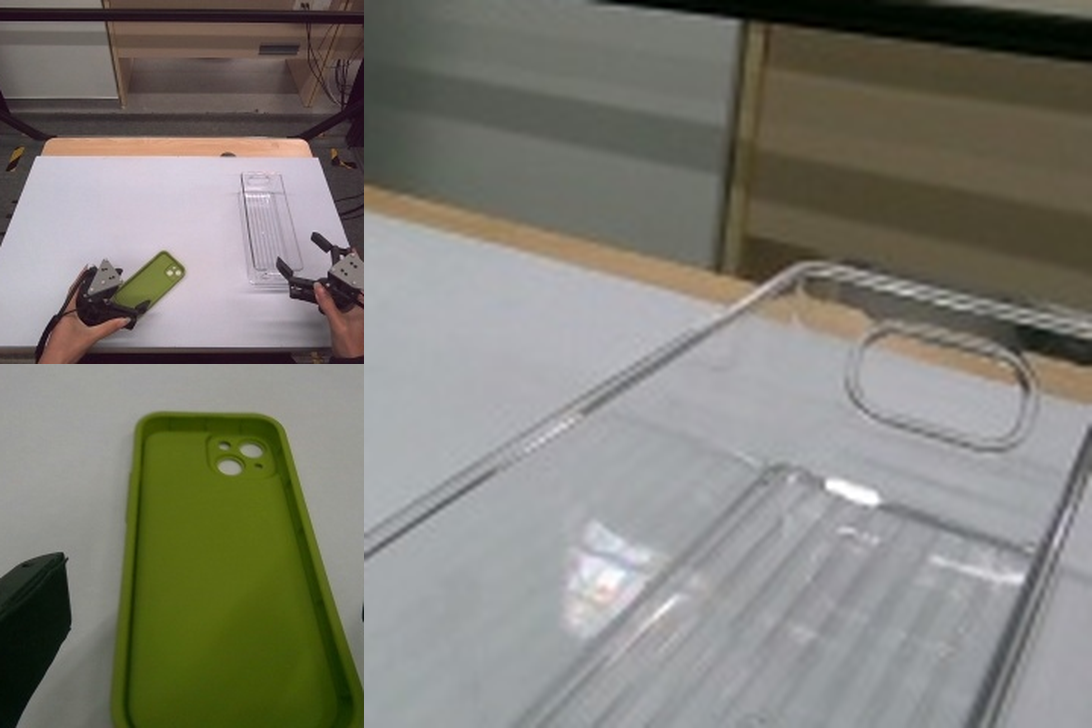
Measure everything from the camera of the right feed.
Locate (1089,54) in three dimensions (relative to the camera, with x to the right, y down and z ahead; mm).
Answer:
(343, -299, 1059)

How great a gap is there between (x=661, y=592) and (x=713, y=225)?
53.97 inches

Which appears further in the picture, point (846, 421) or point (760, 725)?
point (846, 421)

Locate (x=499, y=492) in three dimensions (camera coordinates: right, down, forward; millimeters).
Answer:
(-45, 25, 199)

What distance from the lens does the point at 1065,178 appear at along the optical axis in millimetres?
1421

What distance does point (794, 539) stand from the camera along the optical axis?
0.319 metres

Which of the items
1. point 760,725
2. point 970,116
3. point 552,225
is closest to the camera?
point 760,725

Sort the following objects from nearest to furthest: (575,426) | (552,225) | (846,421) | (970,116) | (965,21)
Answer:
(575,426) < (846,421) < (965,21) < (970,116) < (552,225)

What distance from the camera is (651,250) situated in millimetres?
1682

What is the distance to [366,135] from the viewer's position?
1842 millimetres

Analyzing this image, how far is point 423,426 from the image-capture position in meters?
0.354

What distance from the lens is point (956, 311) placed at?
0.314m

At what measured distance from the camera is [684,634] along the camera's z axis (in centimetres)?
27.0

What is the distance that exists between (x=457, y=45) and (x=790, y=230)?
2.140 feet

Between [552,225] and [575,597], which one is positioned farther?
[552,225]

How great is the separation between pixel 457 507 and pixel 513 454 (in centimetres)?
1.9

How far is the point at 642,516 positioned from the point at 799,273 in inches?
3.84

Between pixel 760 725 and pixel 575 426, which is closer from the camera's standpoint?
pixel 575 426

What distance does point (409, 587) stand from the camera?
0.595 feet

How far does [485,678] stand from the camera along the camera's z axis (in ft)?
0.705

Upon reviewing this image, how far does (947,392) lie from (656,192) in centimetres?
135.7

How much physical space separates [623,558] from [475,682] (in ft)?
0.202

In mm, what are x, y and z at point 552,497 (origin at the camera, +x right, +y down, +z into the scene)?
(-39, 29, 221)
